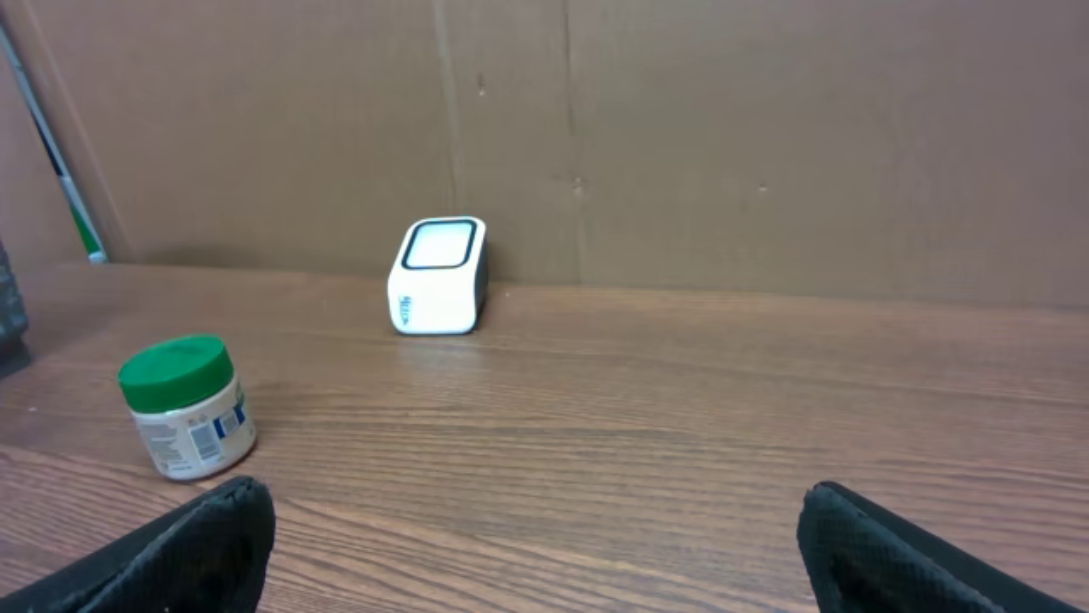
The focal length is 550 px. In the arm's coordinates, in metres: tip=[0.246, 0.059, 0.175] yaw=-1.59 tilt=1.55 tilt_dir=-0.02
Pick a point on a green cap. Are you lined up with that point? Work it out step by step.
Green cap: pixel (179, 372)
Going straight down, the gripper lands: below the image
Error right in the image ≈ -0.251 m
Error up in the image ≈ 0.240 m
Image right, in the arm's axes = (cos(yaw), sin(yaw)) = (cos(-1.59), sin(-1.59)) = (-0.019, -1.000)
Image up, in the arm's axes = (-sin(yaw), cos(yaw)) = (1.000, -0.019)
Move = error right * image right + error up * image up = -0.251 * (-0.019, -1.000) + 0.240 * (1.000, -0.019) = (0.245, 0.246) m
Goal = tip + move = (0.246, 0.059) + (0.245, 0.246) = (0.491, 0.305) m
Distance to move = sqrt(0.245^2 + 0.246^2) = 0.347 m
Lined up (within 0.02 m)? 0.347 >= 0.02, so no
